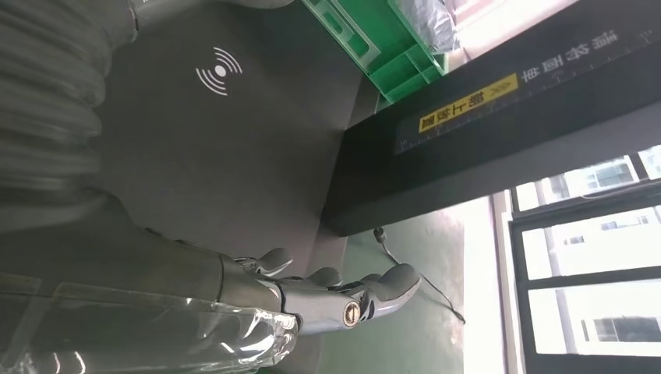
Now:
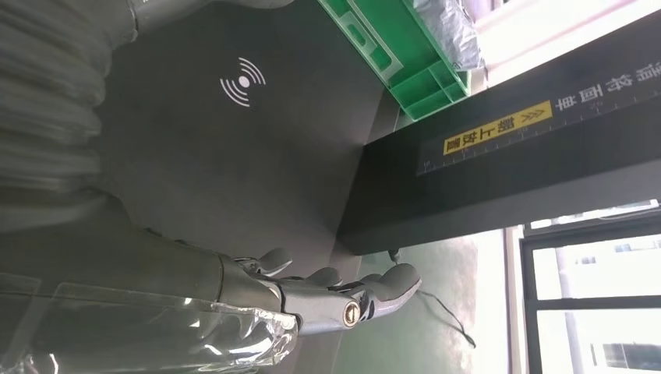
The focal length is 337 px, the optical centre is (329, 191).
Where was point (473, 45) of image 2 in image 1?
[447, 28]
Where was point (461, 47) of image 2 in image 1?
[436, 30]
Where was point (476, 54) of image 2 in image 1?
[451, 37]
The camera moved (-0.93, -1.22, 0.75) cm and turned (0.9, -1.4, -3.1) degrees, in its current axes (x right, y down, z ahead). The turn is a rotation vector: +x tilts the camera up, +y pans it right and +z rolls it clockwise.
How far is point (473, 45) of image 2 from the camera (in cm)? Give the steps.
Same point in image 1: (447, 28)
Lens distortion: small
Without the rotation = (447, 28) rotated by (-0.9, 1.4, 3.1) degrees = (464, 40)
Shift in x = 464 - 473 = -9 px, too small to triangulate
Depth ≈ 47.4 cm
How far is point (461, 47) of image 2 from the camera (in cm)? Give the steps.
Same point in image 1: (436, 30)
Lens distortion: small
Without the rotation = (436, 30) rotated by (-0.9, 1.4, 3.1) degrees = (453, 41)
Shift in x = 453 - 461 = -8 px, too small to triangulate
Depth ≈ 47.8 cm
